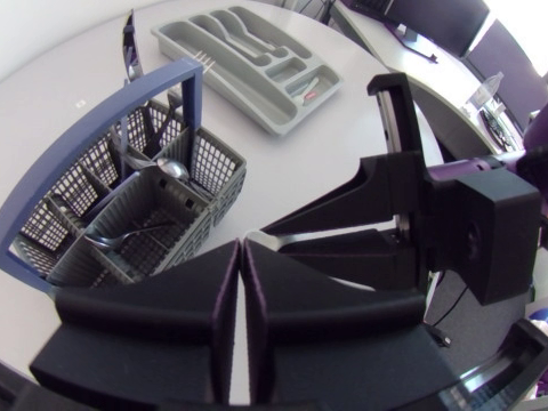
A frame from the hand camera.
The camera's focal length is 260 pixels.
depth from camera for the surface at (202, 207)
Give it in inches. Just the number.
9.8
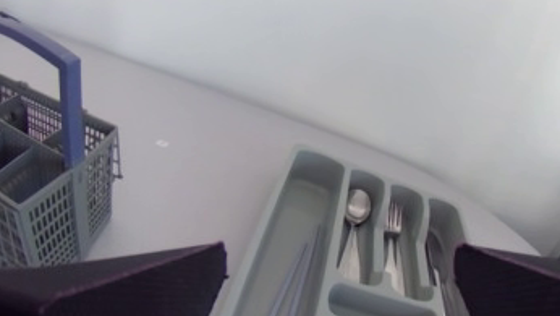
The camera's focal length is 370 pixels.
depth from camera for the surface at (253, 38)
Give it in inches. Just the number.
29.3
